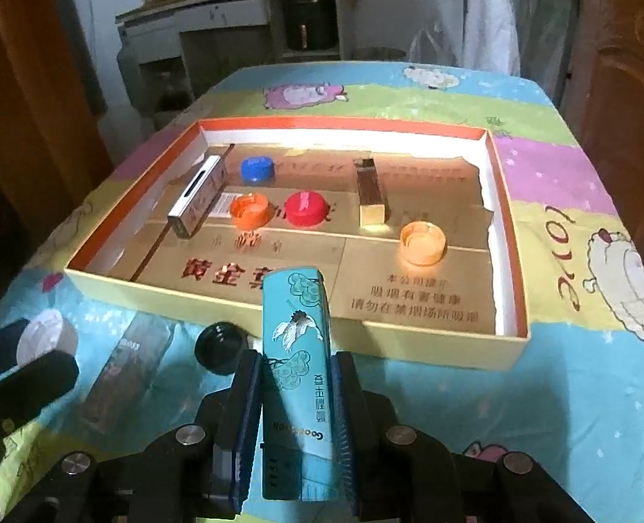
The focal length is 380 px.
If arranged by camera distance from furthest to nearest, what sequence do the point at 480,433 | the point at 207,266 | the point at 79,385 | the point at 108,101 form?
the point at 108,101
the point at 207,266
the point at 79,385
the point at 480,433

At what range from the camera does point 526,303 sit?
0.180 metres

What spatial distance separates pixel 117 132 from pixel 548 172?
2535mm

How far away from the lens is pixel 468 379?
0.619ft

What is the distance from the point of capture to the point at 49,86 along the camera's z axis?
0.281 meters

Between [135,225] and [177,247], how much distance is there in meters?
0.055

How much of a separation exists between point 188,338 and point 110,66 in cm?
291.2

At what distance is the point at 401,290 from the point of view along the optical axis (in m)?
0.233

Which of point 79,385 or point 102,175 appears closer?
point 79,385

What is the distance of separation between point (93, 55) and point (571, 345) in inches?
124.59

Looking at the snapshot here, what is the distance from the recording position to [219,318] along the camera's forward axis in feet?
0.693

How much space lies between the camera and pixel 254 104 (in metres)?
0.485

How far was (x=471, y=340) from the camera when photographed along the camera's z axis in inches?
6.75

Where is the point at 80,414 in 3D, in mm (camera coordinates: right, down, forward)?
(-146, 94, 185)

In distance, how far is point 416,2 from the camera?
166.6 centimetres

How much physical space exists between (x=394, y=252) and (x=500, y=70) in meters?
1.368

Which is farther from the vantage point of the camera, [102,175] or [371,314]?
[102,175]

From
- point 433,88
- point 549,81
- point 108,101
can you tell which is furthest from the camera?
point 108,101

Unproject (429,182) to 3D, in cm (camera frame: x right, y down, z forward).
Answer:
(9.0, -6.5, 30.6)

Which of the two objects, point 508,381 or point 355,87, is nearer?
point 508,381

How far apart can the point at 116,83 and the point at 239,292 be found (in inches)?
114.60

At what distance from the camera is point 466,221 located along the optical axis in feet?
0.881

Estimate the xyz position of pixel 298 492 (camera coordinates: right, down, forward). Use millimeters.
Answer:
(-6, 66, 94)
